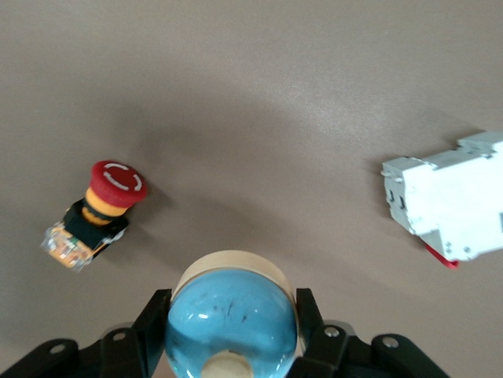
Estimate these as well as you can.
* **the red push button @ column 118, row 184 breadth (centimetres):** 3.6
